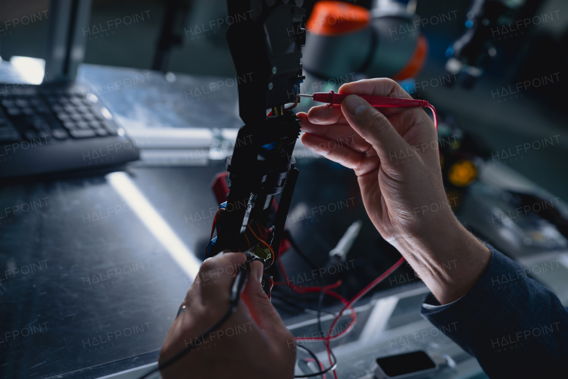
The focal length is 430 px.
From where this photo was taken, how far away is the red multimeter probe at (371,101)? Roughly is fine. About 36 cm.
